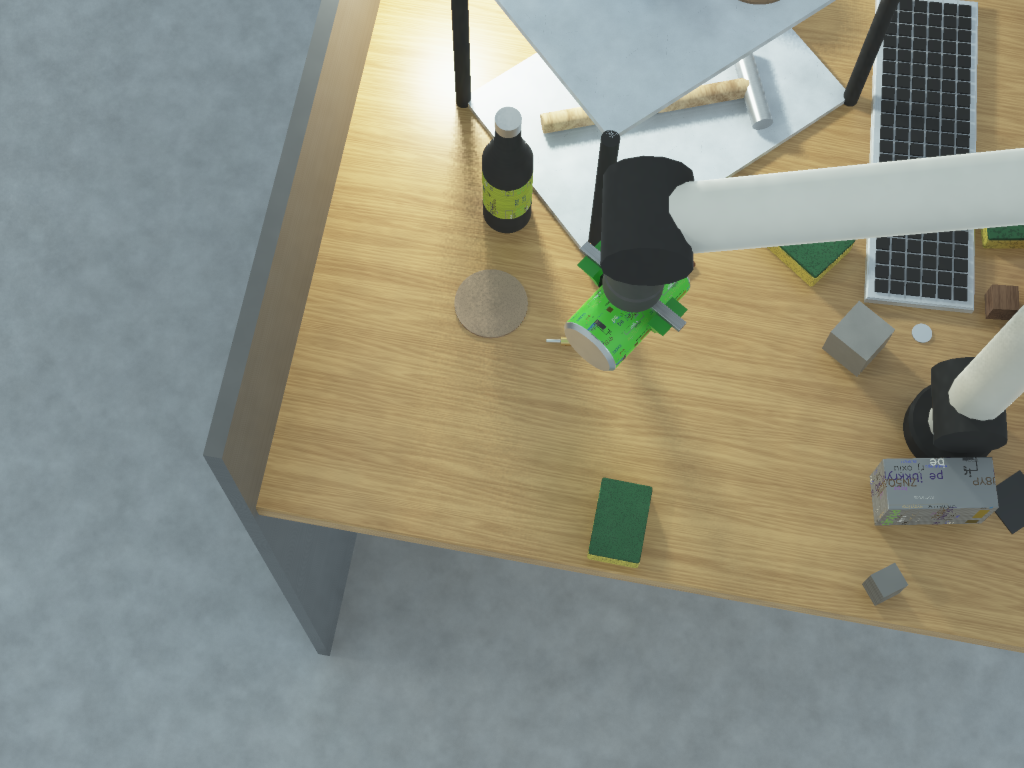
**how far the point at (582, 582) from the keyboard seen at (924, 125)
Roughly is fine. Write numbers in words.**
One hundred five centimetres

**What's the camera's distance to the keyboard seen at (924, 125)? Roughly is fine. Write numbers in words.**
Two hundred one centimetres

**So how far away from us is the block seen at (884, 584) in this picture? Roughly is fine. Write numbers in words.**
One hundred seventy-eight centimetres

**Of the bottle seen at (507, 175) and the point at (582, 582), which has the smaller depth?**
The bottle seen at (507, 175)

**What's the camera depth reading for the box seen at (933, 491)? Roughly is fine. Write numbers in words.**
One hundred seventy-nine centimetres

